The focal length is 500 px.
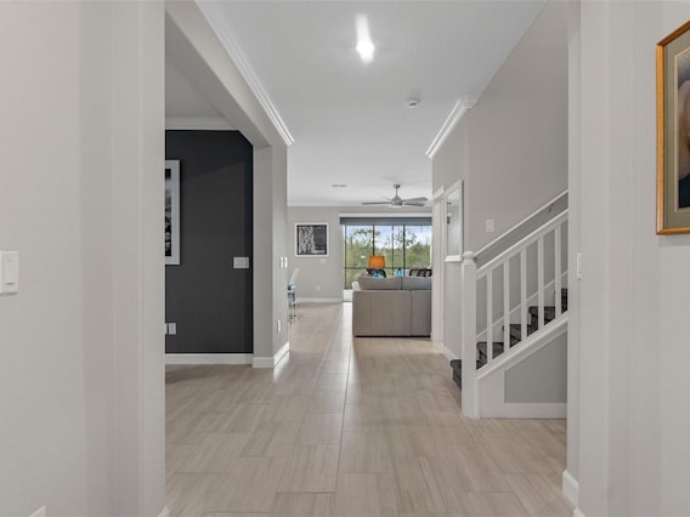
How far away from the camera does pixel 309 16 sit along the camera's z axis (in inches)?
123

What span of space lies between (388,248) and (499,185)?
934 centimetres

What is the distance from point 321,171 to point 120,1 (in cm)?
663

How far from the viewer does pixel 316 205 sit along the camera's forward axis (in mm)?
13575

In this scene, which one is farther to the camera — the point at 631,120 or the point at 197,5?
the point at 197,5

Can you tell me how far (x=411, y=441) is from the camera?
123 inches

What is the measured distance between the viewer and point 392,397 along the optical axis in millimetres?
4162

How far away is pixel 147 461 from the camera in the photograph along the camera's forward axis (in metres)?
1.97

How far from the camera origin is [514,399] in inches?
141

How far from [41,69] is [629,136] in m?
1.93

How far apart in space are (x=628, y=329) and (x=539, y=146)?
3106 mm

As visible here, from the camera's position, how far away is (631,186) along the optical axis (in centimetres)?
176

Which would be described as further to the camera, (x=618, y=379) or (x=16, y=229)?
(x=618, y=379)

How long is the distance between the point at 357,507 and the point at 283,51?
301cm

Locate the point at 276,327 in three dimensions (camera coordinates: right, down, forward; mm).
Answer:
(-752, 755, 5563)

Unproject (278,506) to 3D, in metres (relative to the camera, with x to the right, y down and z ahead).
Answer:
(-0.30, 1.13, 2.31)

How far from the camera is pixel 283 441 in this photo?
3153 millimetres

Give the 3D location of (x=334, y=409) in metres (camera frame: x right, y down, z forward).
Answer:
(-0.08, 1.15, 3.82)

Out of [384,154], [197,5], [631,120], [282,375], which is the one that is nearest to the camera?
[631,120]

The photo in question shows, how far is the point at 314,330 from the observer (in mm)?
8213

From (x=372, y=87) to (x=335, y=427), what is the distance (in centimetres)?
283

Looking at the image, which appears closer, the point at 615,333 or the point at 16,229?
the point at 16,229

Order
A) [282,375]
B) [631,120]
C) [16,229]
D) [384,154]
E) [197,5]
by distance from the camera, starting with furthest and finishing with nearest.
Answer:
[384,154] → [282,375] → [197,5] → [631,120] → [16,229]
